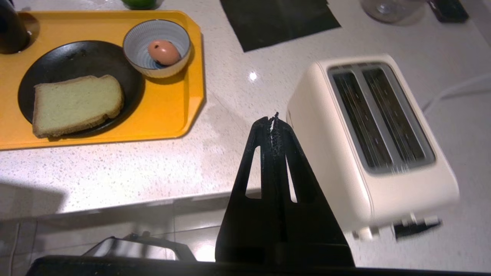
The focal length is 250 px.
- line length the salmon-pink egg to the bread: 170 mm
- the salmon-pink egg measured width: 53 mm
